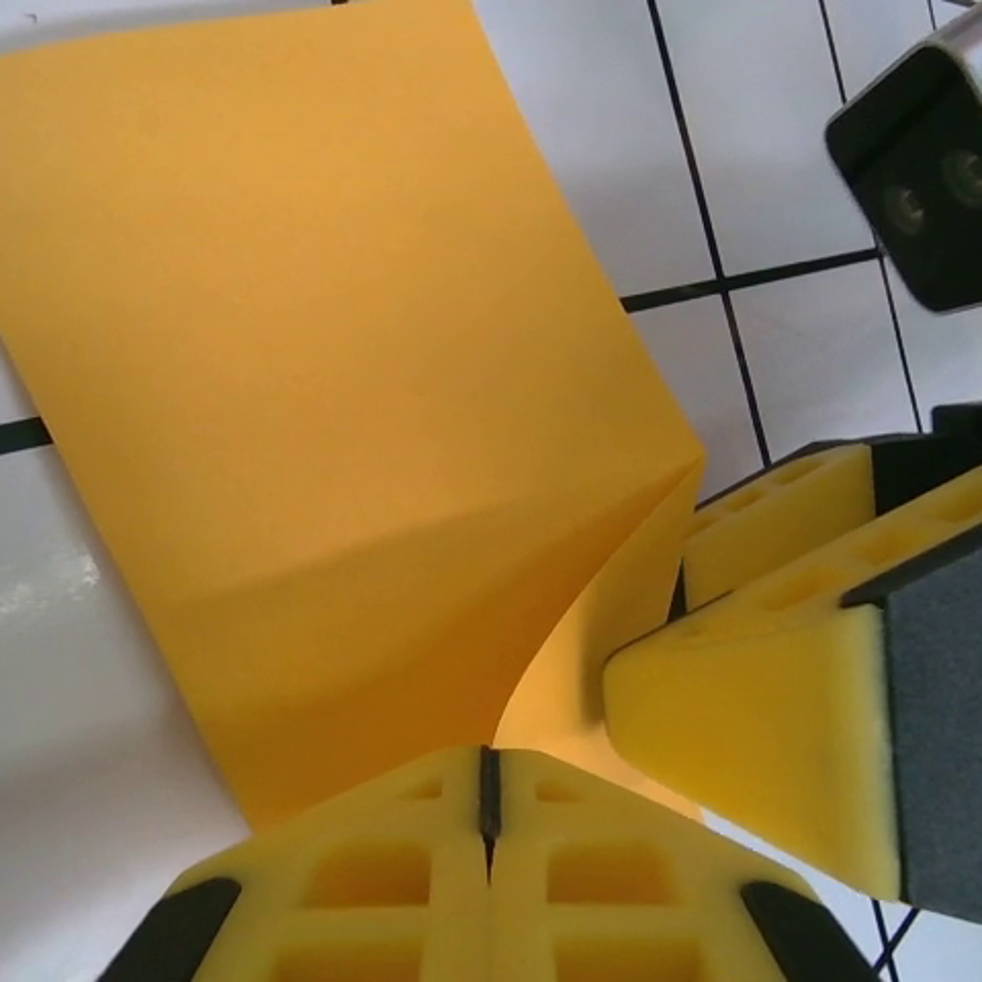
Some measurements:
Operator: how far to the paper at pixel (367, 424) from gripper tips in each direction
Measure in m. No need to be exact. Answer in a sentence.
Robot: Reaching the paper at pixel (367, 424) means the fingers travel 0.02 m left, 0.02 m up and 0.06 m forward.
